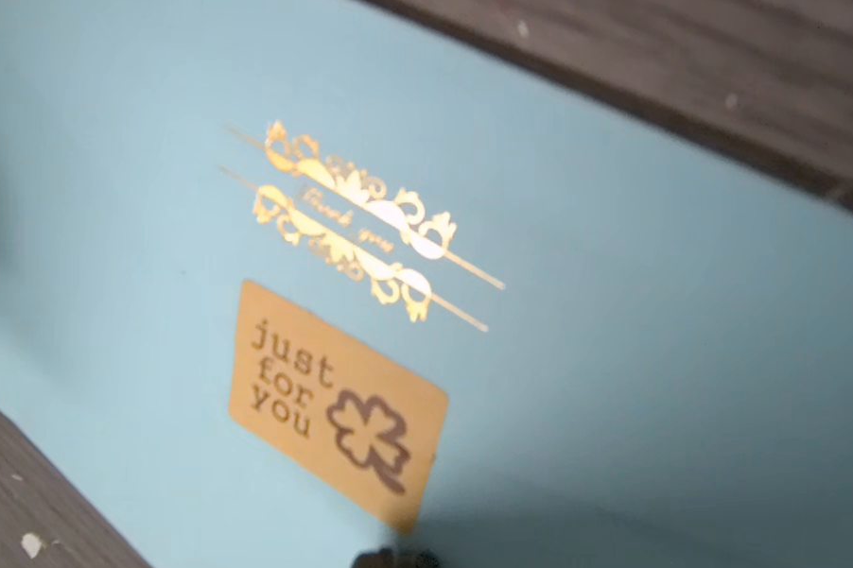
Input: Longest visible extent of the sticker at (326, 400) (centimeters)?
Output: About 3.4 centimeters
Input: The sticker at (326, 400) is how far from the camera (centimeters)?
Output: About 9.0 centimeters
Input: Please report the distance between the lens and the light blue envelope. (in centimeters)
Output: About 6.1 centimeters
